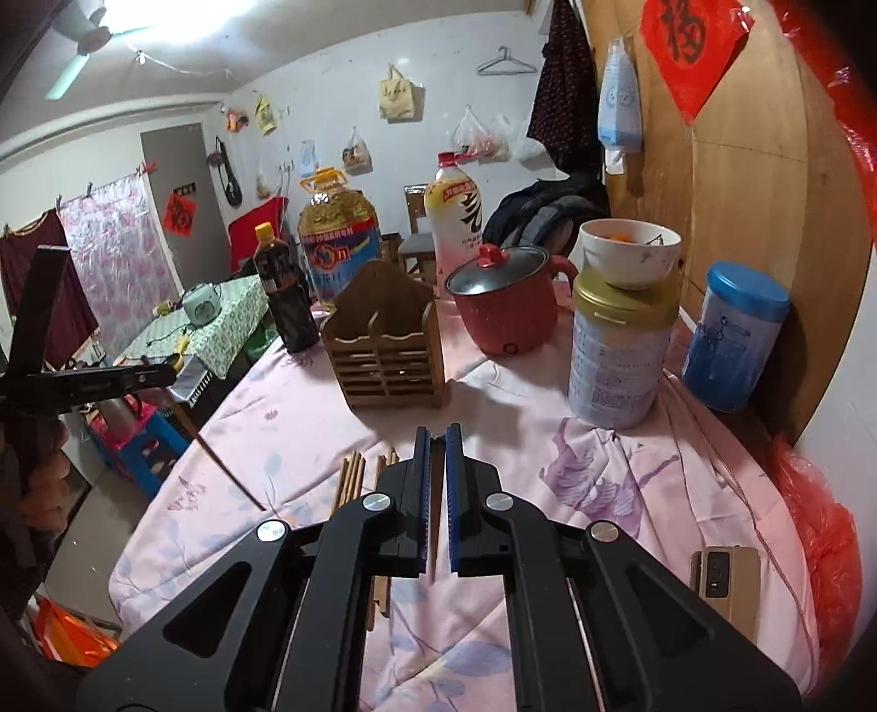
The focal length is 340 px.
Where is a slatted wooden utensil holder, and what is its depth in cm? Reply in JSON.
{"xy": [382, 339], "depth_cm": 41.6}
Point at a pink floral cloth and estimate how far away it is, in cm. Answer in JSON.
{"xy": [284, 431], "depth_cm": 46.5}
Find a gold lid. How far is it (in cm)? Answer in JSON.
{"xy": [653, 307], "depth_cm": 29.0}
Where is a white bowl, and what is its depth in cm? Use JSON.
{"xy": [628, 265], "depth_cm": 28.7}
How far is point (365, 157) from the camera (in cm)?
229.4
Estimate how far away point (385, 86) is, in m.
1.813
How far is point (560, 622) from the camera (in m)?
0.035
